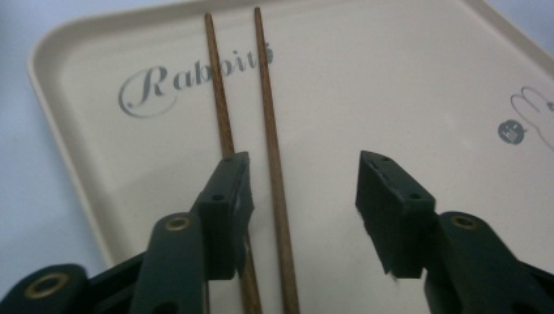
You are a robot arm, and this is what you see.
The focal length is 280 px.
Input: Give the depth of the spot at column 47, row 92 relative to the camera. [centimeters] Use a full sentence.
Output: The camera depth at the spot at column 47, row 92 is 13.5cm.
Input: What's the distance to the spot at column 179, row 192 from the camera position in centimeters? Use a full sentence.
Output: The estimated depth of the spot at column 179, row 192 from the camera is 13.2cm.
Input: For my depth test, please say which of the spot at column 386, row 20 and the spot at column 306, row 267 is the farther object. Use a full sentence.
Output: Between the spot at column 386, row 20 and the spot at column 306, row 267, the greater distance from the camera belongs to the spot at column 386, row 20.
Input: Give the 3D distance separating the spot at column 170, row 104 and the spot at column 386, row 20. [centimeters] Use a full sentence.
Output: The 3D distance between the spot at column 170, row 104 and the spot at column 386, row 20 comes to 19.7cm.
